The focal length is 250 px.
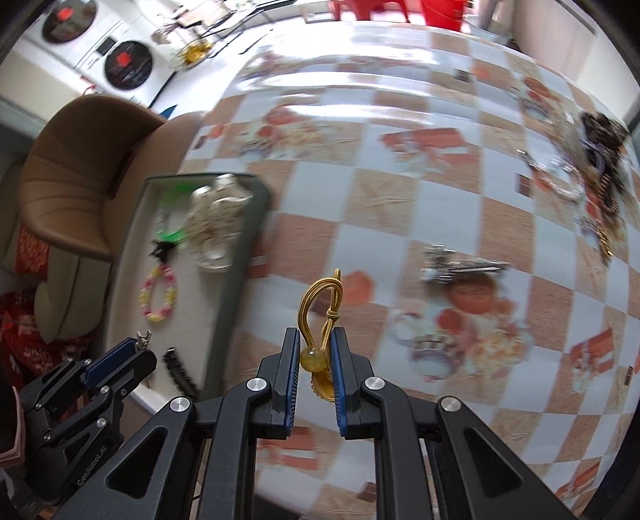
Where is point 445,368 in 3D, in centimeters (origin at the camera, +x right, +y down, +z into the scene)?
(11.0, 9.2, 18.4)

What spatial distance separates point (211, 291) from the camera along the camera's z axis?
0.254 m

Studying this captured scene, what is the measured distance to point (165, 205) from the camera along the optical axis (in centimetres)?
29.5

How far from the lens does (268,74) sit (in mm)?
323

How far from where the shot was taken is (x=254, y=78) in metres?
0.329

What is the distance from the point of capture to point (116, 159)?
624 mm

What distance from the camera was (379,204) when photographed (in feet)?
0.760

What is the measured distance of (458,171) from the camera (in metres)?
0.217

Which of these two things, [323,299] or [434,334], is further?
[323,299]

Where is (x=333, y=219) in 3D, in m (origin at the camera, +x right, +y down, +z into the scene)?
(0.013, -0.039, 0.241)

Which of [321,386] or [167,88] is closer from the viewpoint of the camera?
[321,386]

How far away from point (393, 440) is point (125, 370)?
170 millimetres

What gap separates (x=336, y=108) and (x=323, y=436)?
36.3cm

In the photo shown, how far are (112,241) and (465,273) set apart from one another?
0.806 m

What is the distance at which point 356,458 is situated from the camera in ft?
0.598

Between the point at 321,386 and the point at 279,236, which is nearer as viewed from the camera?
the point at 321,386

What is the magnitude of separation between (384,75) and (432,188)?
186mm

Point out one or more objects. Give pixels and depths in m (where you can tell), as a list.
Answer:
- tabletop (401,207): 0.226 m
- gold hair tie (321,311)
